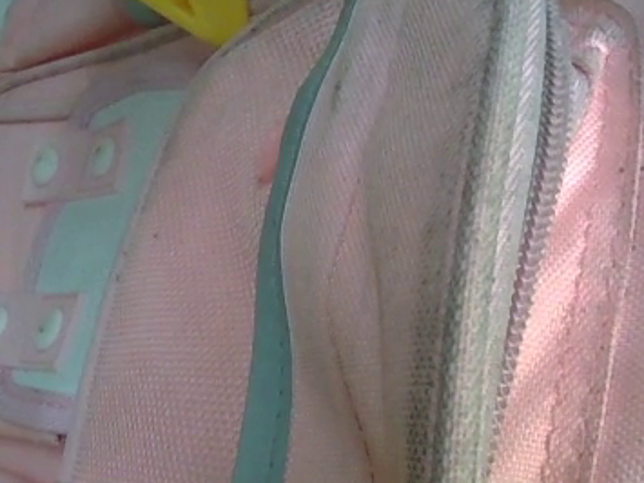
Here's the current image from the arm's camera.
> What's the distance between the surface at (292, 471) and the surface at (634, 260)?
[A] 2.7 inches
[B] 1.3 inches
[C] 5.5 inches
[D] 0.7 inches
[A]
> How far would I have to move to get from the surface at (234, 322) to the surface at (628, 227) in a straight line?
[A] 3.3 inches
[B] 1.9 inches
[A]
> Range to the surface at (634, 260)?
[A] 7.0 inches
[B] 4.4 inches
[B]
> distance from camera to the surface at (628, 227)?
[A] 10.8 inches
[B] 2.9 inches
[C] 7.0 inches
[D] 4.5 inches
[D]
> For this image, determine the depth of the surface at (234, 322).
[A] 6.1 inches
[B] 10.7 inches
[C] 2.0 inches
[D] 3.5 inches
[A]
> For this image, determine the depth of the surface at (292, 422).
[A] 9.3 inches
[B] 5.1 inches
[B]
